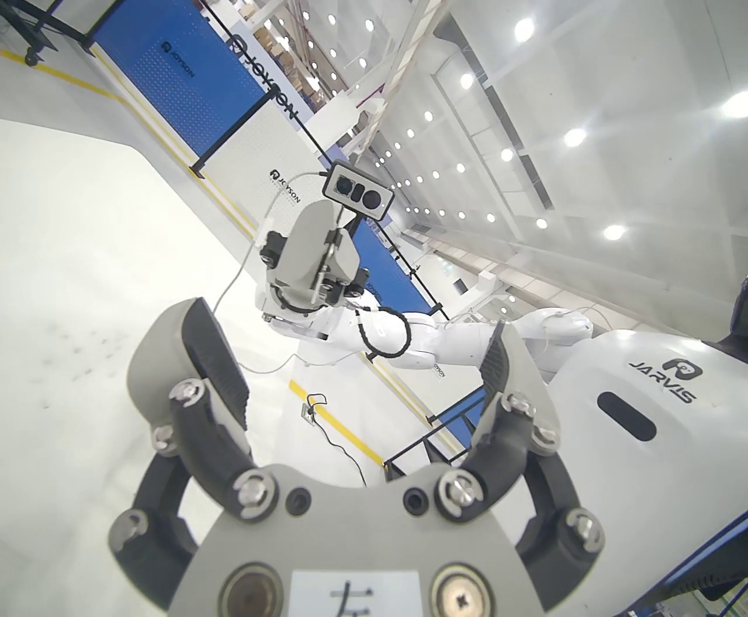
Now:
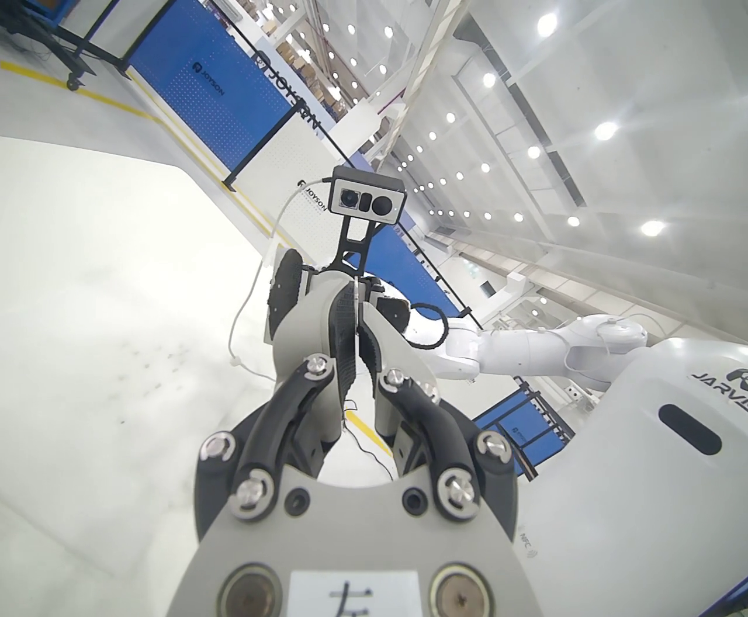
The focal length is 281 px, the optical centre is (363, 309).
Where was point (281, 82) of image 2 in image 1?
[257, 68]
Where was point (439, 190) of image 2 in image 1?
[415, 188]
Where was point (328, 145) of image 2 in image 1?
[304, 136]
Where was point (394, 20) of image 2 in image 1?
[375, 14]
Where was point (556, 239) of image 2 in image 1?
[525, 240]
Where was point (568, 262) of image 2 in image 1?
[536, 262]
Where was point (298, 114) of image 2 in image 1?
[273, 102]
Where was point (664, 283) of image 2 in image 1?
[623, 284]
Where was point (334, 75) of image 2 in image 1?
[313, 64]
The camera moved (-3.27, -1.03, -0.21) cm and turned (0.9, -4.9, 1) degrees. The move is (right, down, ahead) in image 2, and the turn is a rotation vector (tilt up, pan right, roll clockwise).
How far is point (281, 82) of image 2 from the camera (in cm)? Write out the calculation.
Match in image 1: (257, 68)
Lens distortion: too large to triangulate
Estimated depth ≈ 273.1 cm
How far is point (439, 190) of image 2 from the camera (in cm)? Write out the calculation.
Match in image 1: (415, 188)
Lens distortion: small
Corrected for the turn = (415, 188) rotated by (-0.9, 4.9, -1) degrees = (438, 190)
Disparity in x = 438 - 439 = -1 px, too small to triangulate
Estimated depth ≈ 656.5 cm
